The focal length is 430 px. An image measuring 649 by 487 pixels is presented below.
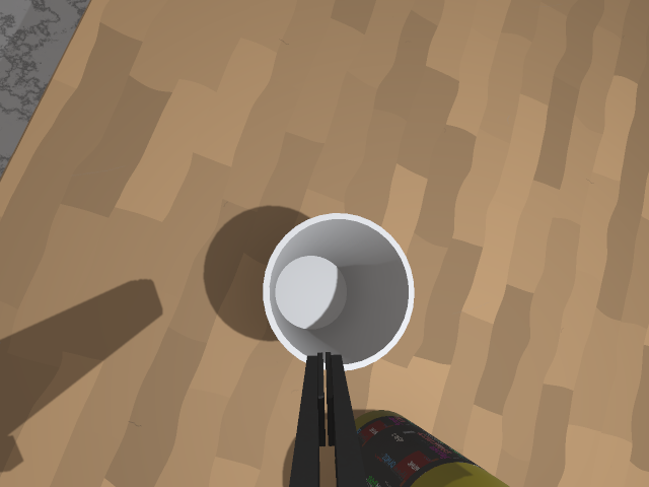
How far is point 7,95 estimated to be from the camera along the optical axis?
0.981m

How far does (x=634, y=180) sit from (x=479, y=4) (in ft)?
0.637

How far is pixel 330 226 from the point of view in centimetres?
22.4

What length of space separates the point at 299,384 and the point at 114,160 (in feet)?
0.595

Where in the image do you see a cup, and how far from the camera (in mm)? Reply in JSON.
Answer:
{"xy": [339, 289], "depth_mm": 283}

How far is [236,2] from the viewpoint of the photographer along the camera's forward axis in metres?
0.295

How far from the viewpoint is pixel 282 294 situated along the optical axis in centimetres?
27.4

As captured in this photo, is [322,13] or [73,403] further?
[322,13]

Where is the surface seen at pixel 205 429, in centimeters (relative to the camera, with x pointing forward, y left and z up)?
(25.7, 7.2, -11.2)

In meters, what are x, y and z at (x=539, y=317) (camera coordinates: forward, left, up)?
(0.320, -0.162, -0.055)

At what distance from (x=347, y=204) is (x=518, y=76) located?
182 millimetres

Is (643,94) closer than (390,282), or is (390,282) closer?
(390,282)

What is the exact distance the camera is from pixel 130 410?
0.817 ft

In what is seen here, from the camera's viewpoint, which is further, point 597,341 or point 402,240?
point 597,341

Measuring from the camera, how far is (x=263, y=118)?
0.949 ft

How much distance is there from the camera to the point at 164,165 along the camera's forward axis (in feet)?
0.887

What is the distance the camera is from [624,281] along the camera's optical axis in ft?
1.123

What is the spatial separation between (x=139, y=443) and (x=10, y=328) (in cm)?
9.8
